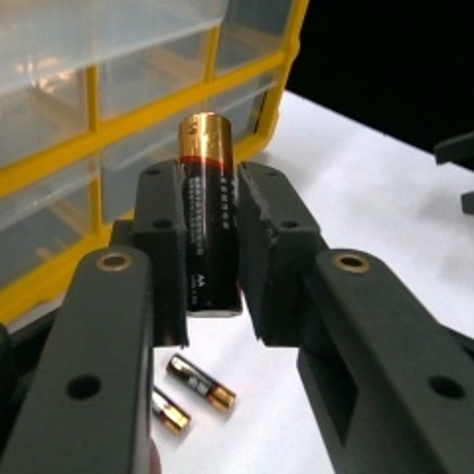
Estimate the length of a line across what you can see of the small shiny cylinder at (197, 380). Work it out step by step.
Physical size ≈ 4.8 cm
Endpoints: (171, 362), (232, 405)
Size in pixels = √((232 − 171)² + (405 − 362)²) = 75 px
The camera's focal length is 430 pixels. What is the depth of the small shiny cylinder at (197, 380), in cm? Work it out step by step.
Depth = focal length × physical size / size in pixels = 430 × 4.8 / 75 = 27.5 cm
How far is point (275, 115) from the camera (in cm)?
47.5
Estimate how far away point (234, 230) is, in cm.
11.7
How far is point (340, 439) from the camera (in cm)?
7.0
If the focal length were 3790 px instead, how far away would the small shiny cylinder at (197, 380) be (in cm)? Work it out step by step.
Depth = focal length × physical size / size in pixels = 3790 × 4.8 / 75 = 242.6 cm
